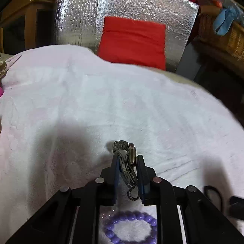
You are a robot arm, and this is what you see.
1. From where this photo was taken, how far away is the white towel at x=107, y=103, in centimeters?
22.5cm.
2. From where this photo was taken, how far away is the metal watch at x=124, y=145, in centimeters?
13.8cm.
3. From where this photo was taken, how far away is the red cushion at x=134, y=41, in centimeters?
53.3cm.
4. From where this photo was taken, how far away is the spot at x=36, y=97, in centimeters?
22.5cm.
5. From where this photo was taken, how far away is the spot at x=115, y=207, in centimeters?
10.1cm.
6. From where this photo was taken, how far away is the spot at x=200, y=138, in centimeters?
19.2cm.
